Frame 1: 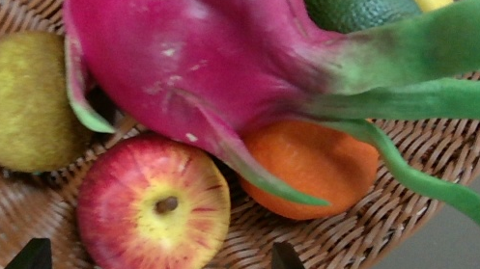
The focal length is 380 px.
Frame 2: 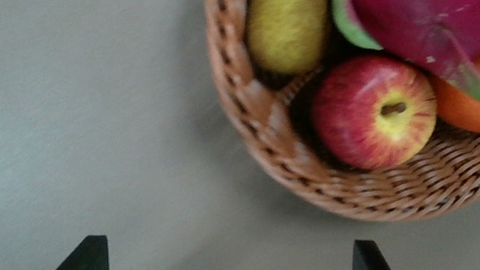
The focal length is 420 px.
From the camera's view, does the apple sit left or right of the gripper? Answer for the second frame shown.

right

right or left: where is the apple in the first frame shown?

left

